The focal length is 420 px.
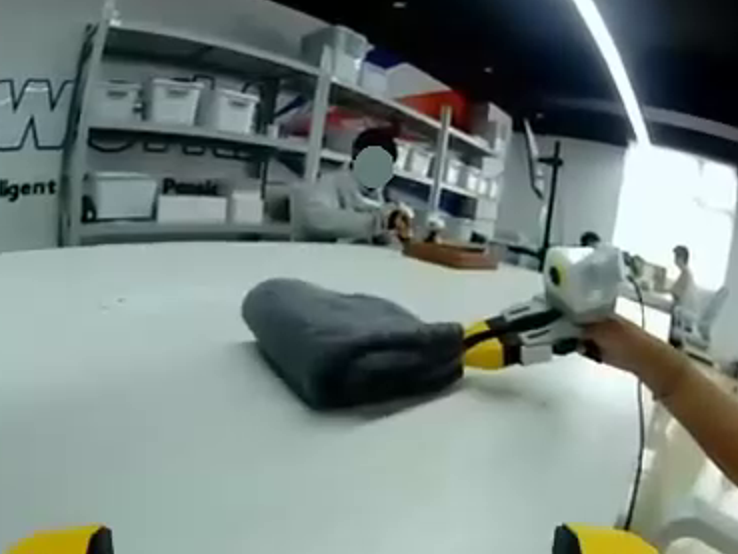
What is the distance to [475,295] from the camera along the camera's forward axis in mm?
982

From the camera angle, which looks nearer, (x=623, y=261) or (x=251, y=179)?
(x=623, y=261)

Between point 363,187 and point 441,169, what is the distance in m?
1.918

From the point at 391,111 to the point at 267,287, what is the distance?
131.49 inches

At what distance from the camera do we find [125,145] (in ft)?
7.798

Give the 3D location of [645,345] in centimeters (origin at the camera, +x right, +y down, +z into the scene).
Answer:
(29.4, 5.8, 37.6)

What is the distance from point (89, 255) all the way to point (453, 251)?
3.709 ft

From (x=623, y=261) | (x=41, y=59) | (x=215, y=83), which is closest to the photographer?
(x=623, y=261)

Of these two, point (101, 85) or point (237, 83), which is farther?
point (237, 83)

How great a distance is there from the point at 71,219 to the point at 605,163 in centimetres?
612.3

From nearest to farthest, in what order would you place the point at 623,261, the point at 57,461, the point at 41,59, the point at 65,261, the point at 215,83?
the point at 57,461 → the point at 623,261 → the point at 65,261 → the point at 41,59 → the point at 215,83

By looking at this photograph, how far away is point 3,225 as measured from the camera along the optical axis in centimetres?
184.8

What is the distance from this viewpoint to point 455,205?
4.791m

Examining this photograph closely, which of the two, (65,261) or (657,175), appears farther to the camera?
(657,175)

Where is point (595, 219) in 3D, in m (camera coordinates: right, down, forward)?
(3.174, -0.917, 5.352)

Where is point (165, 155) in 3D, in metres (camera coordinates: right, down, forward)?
(-1.371, -0.892, 2.615)

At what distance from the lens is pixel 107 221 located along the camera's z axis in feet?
6.724

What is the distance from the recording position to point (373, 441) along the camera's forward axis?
0.945ft

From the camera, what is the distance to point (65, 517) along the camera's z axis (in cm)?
14.7

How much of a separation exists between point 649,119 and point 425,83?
9.672 ft

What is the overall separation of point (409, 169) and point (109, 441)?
3588 mm

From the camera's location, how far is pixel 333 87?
9.578 feet

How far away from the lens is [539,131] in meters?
5.725
